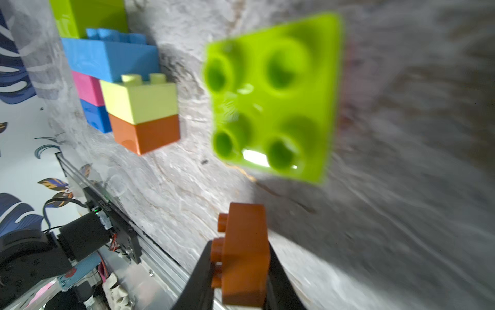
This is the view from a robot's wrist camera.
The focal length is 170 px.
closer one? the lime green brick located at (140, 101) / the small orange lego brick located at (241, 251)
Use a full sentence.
For the lime green brick located at (140, 101) versus the small orange lego brick located at (241, 251), closer to the camera is the small orange lego brick.
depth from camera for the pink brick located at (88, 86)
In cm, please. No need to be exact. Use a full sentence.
The distance between the lens and the pink brick located at (88, 86) is 12 cm.
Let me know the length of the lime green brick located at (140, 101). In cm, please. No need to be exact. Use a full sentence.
Judging from the image, the lime green brick located at (140, 101) is about 4 cm long.
